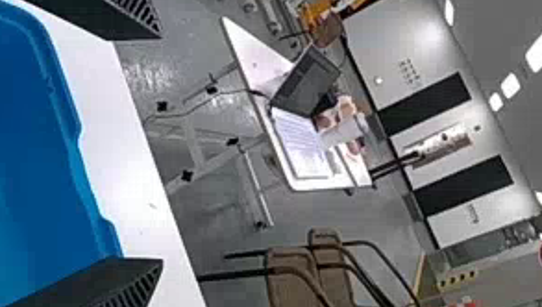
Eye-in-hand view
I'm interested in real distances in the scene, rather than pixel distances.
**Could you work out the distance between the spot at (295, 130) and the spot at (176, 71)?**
I get 1.258 meters.

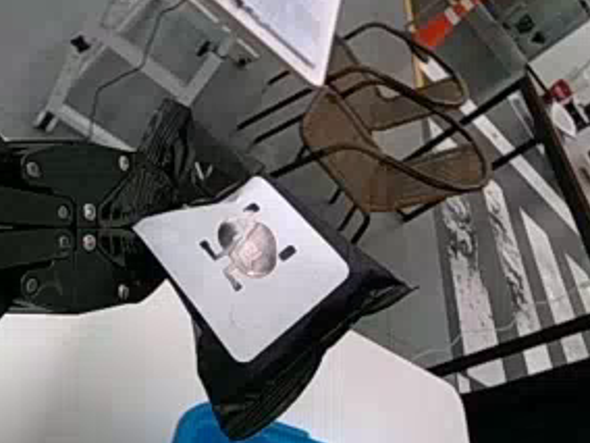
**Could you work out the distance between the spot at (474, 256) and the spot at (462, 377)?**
I get 1.058 meters.

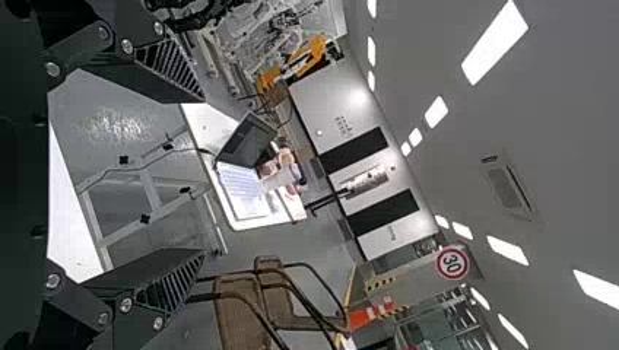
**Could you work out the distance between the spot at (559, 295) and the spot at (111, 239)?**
I get 4.831 meters.

